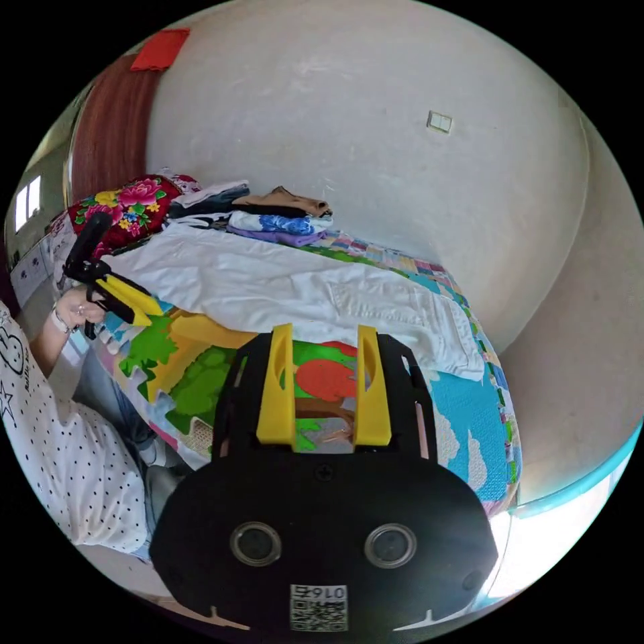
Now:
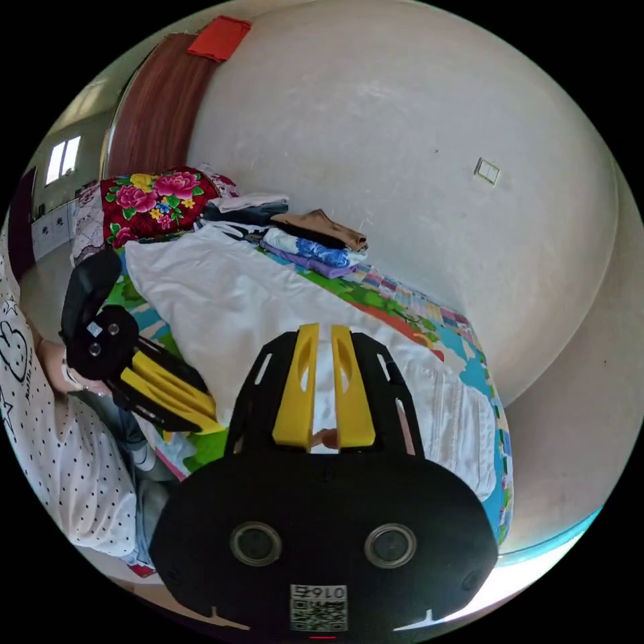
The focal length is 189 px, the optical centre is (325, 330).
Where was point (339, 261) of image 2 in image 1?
[302, 228]
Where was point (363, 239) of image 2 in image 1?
[323, 204]
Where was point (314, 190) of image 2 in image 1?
[272, 169]
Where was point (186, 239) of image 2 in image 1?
[156, 240]
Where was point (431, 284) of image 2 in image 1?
[401, 239]
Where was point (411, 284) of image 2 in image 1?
[382, 242]
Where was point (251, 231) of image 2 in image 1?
[216, 219]
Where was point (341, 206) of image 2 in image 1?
[301, 180]
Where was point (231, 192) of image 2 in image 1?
[193, 188]
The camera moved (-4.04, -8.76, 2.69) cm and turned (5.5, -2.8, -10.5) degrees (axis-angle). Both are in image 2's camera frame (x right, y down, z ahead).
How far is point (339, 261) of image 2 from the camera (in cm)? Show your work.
Match in image 1: (302, 228)
Lens distortion: too large to triangulate
Estimated depth ~ 78.4 cm
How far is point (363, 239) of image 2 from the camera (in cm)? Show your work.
Match in image 1: (323, 204)
Lens distortion: too large to triangulate
Estimated depth ~ 82.4 cm
